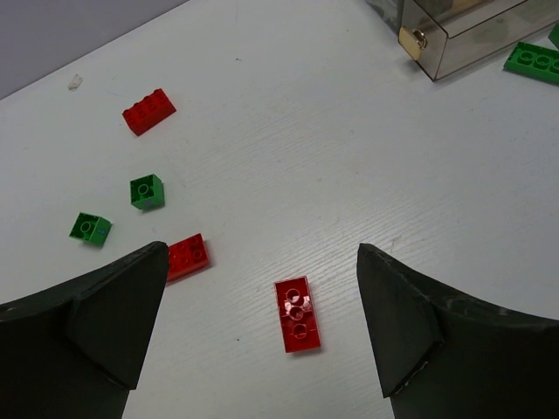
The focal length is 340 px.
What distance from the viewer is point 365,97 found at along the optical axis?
407 mm

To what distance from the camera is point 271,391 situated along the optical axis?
31.3 centimetres

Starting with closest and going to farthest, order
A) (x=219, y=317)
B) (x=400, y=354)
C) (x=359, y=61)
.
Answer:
(x=400, y=354)
(x=219, y=317)
(x=359, y=61)

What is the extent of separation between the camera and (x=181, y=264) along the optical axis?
14.04 inches

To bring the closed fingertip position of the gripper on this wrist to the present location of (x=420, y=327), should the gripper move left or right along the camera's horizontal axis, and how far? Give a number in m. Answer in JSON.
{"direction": "right", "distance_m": 0.042}

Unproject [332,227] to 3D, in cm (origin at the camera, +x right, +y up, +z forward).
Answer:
(6.2, -1.5, 35.7)

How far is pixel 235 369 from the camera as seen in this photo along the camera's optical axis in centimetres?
32.6

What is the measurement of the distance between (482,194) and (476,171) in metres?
0.026

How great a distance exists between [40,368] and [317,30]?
1.620 ft

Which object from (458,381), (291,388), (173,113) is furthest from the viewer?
(173,113)

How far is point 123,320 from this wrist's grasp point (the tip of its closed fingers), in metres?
0.062

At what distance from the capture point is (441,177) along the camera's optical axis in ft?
1.155

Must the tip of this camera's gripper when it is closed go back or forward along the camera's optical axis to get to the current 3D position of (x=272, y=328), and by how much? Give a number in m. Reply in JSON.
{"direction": "forward", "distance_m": 0.183}

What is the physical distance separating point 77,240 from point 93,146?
0.138m

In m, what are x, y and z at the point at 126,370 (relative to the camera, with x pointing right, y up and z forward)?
(-0.047, -0.051, 0.109)

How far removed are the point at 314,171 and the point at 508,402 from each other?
0.337m

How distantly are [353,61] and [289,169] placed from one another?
0.168 metres

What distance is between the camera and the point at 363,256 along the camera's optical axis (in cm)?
13.7

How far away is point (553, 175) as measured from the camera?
1.081ft

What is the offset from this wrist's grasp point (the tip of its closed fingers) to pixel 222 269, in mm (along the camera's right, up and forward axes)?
(-49, -43, 217)

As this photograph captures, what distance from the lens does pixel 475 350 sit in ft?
0.200

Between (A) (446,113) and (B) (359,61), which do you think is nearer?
(A) (446,113)

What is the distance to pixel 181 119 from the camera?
456 mm

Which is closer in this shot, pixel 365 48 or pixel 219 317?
pixel 219 317

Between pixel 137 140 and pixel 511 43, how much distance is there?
47.3 cm

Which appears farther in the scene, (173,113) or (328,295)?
(173,113)

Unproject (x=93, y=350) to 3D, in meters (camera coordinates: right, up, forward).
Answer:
(-0.047, -0.036, 0.089)
